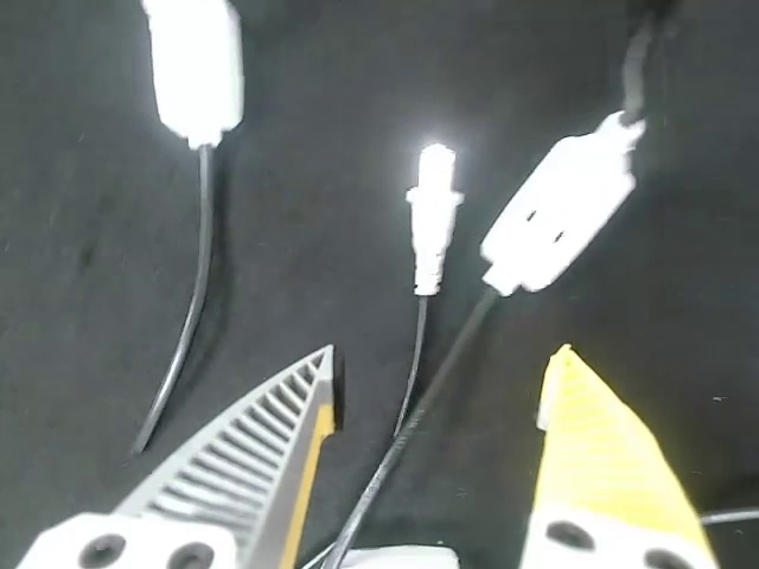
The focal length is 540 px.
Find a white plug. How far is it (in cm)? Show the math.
Position in the image: (584, 180)
Edges: (496, 287), (627, 125)
Size in the image = √((627 - 496)² + (287 - 125)²) = 208 px
Real size ≈ 7.2 cm
Depth = focal length × real size / size in the image = 540 × 7.2 / 208 = 18.7 cm
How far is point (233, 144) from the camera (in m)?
0.23
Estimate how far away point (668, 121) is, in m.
0.20
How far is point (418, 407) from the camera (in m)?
0.20
